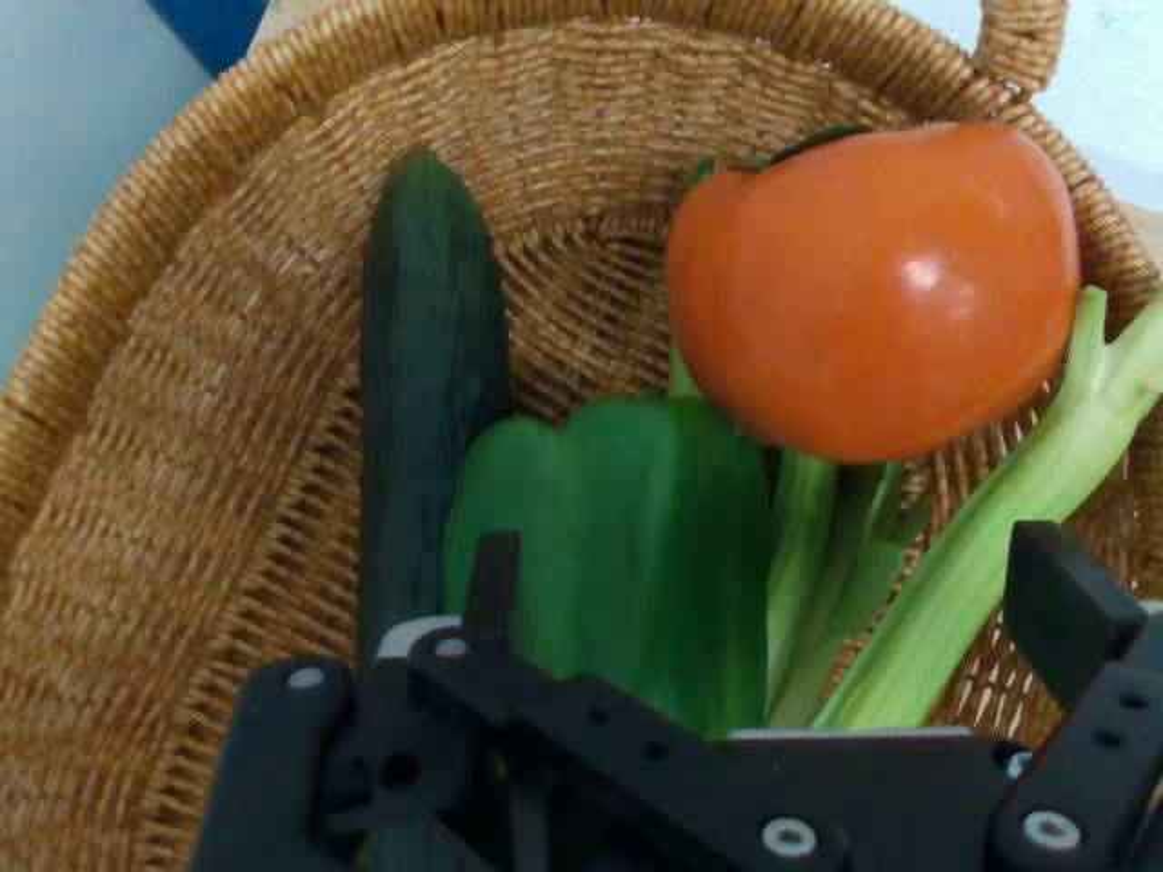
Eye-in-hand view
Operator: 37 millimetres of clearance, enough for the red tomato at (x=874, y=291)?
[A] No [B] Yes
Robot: A
